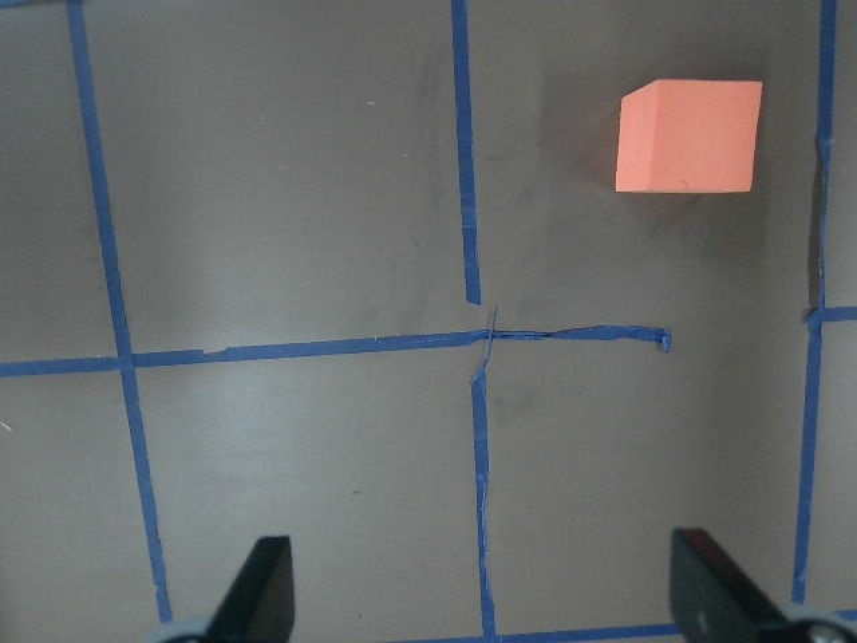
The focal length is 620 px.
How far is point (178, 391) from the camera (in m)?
0.44
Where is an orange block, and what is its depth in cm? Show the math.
Pixel: (690, 138)
Edge pixels: (618, 135), (756, 137)
Apparent size = √((756 - 618)² + (137 - 135)²) = 138 px
Physical size ≈ 8.1 cm
Distance from the camera = focal length · physical size / apparent size = 620 · 8.1 / 138 = 36.4 cm
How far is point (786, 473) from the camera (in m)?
0.45
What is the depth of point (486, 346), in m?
0.43
